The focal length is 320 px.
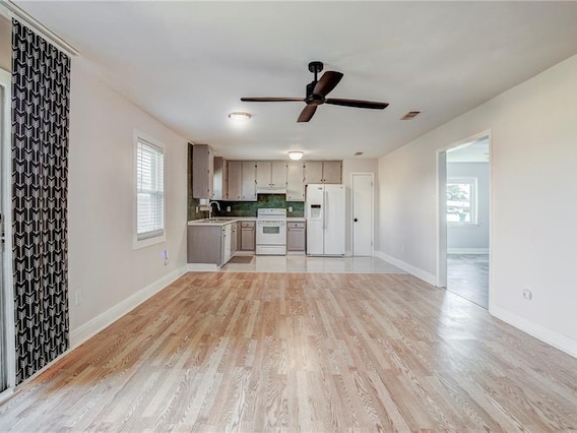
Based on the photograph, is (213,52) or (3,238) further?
(213,52)

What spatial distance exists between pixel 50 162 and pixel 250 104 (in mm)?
2161

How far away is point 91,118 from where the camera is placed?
291cm

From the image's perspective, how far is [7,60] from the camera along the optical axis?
2.02 meters

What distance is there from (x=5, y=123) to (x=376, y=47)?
265cm

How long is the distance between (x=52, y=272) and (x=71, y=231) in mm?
447

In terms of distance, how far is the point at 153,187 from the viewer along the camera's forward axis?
15.0 ft

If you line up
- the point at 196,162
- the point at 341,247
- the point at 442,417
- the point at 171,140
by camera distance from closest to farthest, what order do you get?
1. the point at 442,417
2. the point at 171,140
3. the point at 196,162
4. the point at 341,247

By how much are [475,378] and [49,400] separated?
283 centimetres

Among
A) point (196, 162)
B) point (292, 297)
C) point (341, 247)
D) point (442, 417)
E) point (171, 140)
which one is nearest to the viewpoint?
point (442, 417)

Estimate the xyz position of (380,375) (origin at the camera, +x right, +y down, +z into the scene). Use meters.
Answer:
(0.65, 1.14, 2.30)

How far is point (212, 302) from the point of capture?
399cm

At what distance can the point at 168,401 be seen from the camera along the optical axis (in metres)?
1.92

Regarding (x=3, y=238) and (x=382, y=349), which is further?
(x=382, y=349)

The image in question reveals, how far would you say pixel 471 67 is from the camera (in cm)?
286

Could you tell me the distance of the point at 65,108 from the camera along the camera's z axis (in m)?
2.45

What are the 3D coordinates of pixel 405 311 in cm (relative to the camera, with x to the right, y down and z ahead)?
(136, 110, 375)

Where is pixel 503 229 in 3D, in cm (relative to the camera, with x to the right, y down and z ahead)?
(233, 14, 356)

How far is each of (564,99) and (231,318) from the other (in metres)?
3.70

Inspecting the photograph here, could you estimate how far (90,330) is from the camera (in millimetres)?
2857

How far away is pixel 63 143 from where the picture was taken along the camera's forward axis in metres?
2.43

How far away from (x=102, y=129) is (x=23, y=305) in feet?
5.91

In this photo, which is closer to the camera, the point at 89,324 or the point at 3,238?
the point at 3,238
